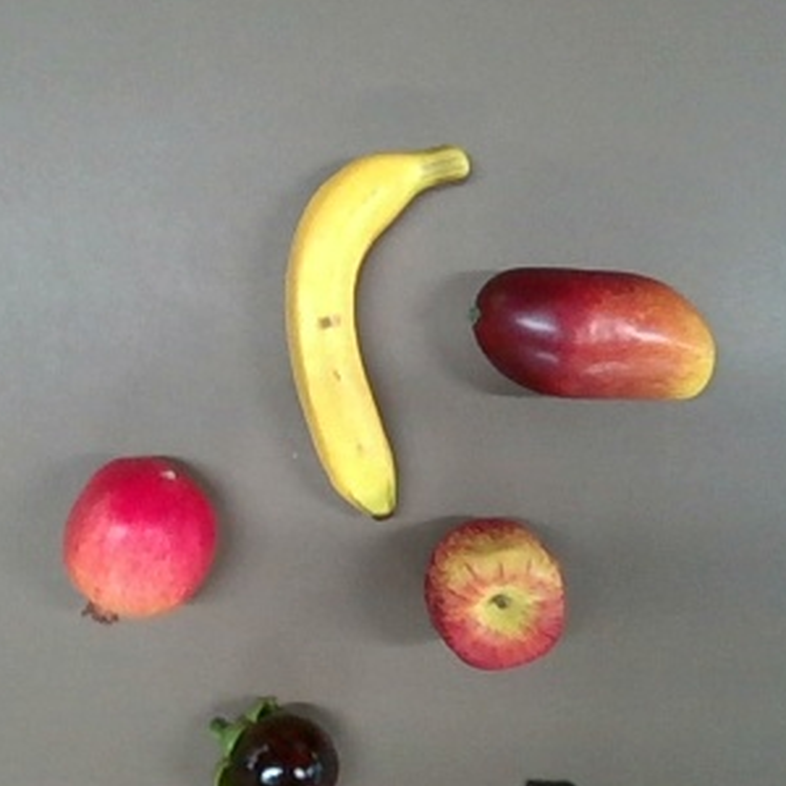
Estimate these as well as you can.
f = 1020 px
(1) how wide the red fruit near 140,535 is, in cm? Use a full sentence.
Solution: Width-wise, the red fruit near 140,535 comes in at 7.4 cm.
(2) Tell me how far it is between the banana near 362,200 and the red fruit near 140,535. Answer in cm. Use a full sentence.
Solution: The red fruit near 140,535 lies at a distance from the banana near 362,200 of about 19.7 cm.
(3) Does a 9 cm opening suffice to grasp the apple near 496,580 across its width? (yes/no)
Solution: Yes
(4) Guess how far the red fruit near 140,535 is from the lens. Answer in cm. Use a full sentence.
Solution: From the viewpoint of this photo, the red fruit near 140,535 is 48.8 cm away.
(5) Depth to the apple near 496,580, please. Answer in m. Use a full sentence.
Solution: The estimated depth of the apple near 496,580 from the camera is 0.490 m.
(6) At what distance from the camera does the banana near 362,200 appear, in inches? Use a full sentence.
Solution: The banana near 362,200 has a depth from the camera of 19.7 in.
